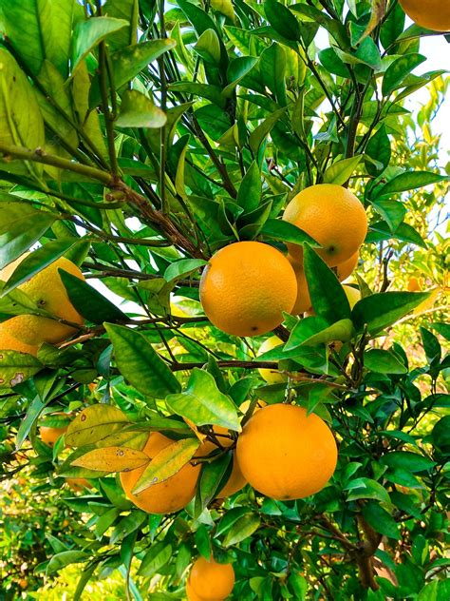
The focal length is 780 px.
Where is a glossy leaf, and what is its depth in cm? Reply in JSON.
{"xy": [140, 362], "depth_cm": 58.8}
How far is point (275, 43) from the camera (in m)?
0.676
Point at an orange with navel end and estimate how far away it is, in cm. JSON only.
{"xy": [287, 452], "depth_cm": 59.3}
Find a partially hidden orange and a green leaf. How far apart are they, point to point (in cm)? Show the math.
Partially hidden orange: at (248, 288), depth ≈ 58.1 cm
Green leaf: at (384, 308), depth ≈ 57.2 cm
Offset across the image ≈ 10.1 cm
Depth offset = 58.1 − 57.2 = 0.9 cm
Distance = √(offset across the image² + depth offset²) = √(10.1² + 0.9²) = 10.1 cm
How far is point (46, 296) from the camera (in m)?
0.614
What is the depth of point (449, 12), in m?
0.565
